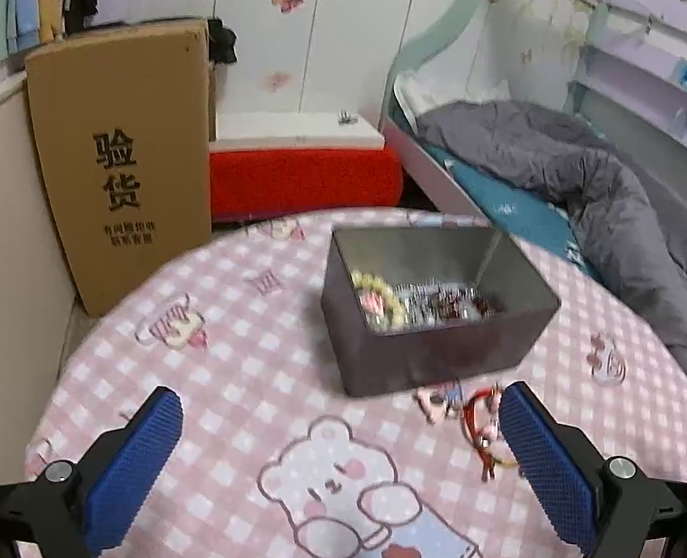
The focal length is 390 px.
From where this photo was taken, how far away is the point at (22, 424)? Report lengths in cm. 58.9 centimetres
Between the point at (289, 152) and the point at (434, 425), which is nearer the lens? The point at (434, 425)
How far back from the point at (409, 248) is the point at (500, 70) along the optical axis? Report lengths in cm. 135.0 centimetres
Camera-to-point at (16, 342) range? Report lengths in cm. 63.1 centimetres
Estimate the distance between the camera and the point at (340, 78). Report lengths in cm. 151.2 centimetres
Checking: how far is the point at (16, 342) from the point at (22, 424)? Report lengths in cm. 18.1 centimetres
